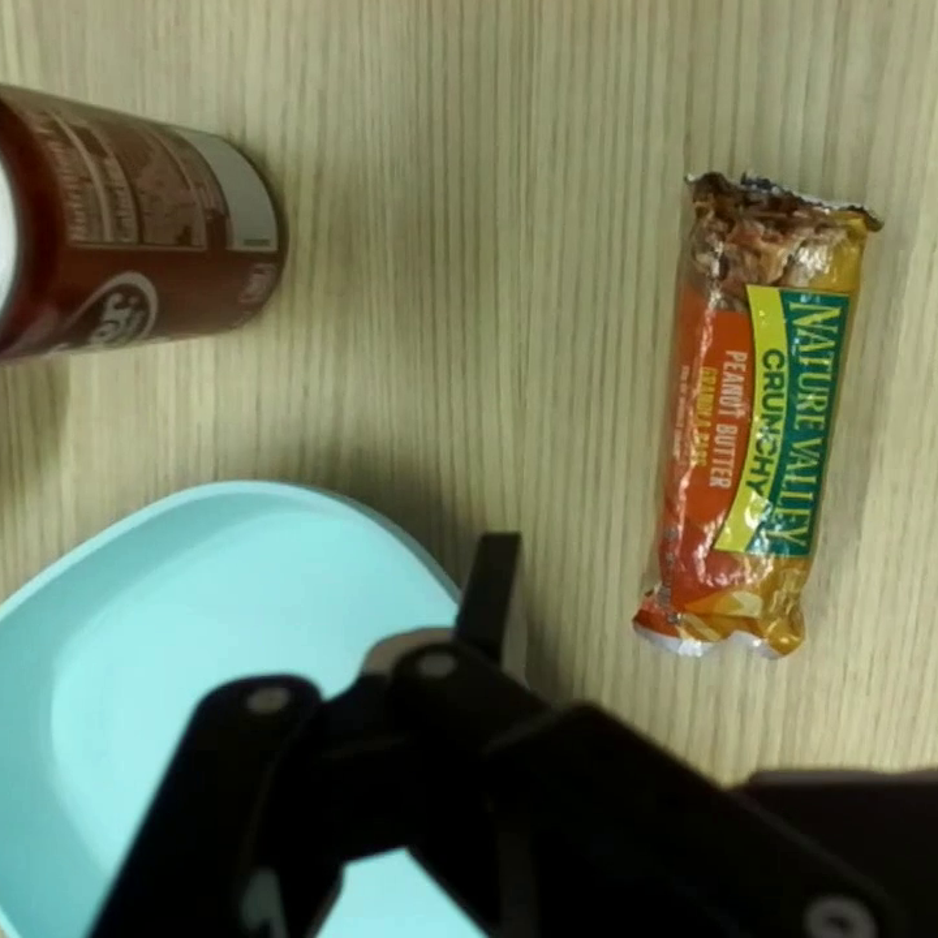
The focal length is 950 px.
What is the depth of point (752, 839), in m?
0.077
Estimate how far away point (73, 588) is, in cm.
28.1
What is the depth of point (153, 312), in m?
0.215
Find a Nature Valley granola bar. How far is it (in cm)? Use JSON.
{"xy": [756, 417], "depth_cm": 23.4}
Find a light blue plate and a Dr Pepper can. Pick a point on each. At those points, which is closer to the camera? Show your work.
Light blue plate: at (189, 625), depth ≈ 29.5 cm
Dr Pepper can: at (138, 235), depth ≈ 19.9 cm
Comparison: 19.9 < 29.5
Closer: Dr Pepper can
